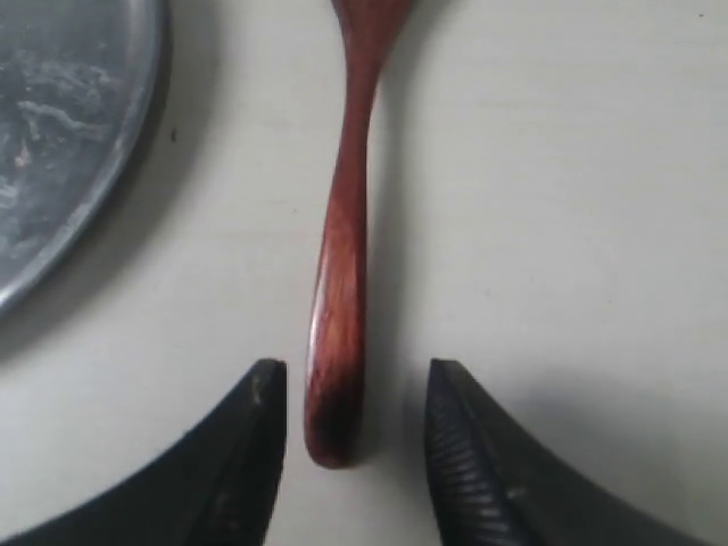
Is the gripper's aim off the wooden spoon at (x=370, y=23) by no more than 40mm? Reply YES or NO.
NO
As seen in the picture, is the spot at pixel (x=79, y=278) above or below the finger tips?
above
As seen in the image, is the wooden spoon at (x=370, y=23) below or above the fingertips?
above
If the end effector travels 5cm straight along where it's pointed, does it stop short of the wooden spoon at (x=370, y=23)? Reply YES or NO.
YES
